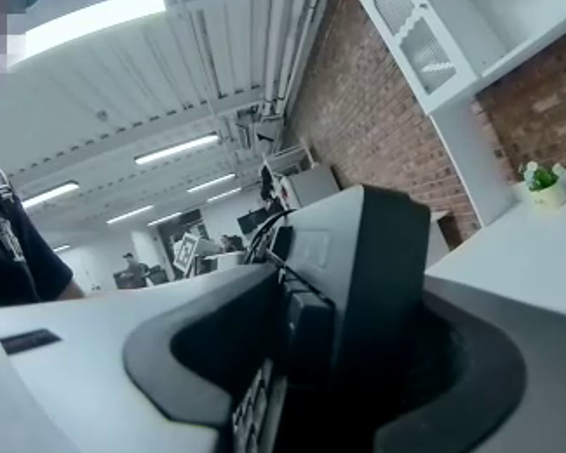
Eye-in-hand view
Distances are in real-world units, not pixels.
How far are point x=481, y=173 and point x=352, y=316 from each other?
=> 1.14 metres
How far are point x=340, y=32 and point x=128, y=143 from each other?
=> 3.35 metres
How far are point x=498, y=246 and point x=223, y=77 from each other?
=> 3.46 metres
